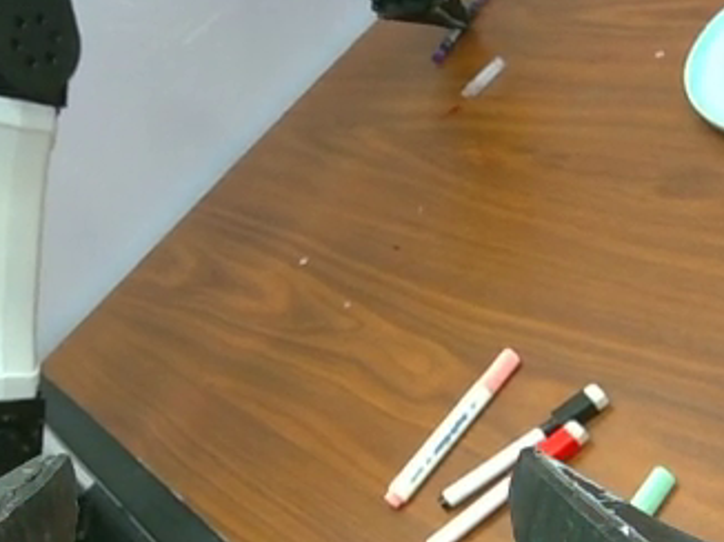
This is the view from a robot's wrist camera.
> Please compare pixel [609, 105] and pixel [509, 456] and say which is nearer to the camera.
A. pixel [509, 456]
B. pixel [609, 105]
A
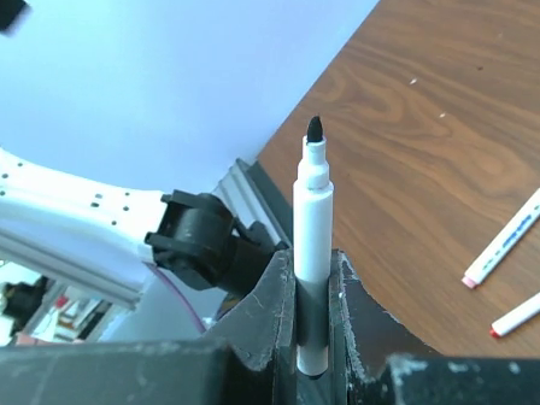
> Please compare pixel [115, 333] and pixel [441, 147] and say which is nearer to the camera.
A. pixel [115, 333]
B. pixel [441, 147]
B
